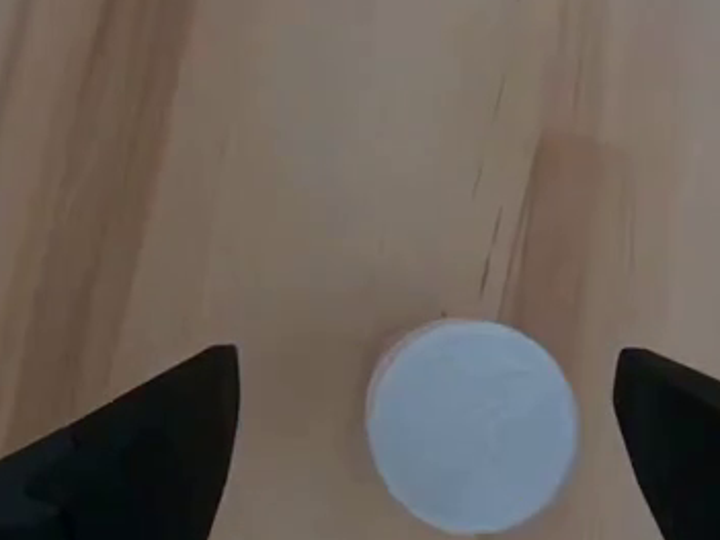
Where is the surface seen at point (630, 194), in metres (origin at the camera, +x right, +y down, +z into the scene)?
(0.083, -0.023, 0.200)

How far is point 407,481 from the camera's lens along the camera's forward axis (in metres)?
0.12

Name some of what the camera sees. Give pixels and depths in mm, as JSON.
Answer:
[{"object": "white cap", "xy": [472, 421], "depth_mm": 119}]

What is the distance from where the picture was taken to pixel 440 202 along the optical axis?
0.20 m

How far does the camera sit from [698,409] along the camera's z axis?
0.273 feet

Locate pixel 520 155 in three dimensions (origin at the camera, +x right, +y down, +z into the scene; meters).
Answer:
(0.049, -0.035, 0.201)

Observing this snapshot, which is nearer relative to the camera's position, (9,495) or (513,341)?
(9,495)

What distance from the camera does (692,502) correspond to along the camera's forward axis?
86 millimetres

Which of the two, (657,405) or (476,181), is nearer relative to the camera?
(657,405)

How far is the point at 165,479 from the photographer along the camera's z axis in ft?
0.25

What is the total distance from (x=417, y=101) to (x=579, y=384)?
0.322ft

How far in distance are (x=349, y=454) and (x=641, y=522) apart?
89 mm

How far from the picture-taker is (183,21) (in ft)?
0.67

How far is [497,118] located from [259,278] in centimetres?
8.7

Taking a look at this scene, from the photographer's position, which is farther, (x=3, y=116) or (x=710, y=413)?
(x=3, y=116)

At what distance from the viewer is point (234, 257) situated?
0.651 ft

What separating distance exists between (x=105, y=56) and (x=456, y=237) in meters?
0.12

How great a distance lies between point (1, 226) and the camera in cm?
19.8
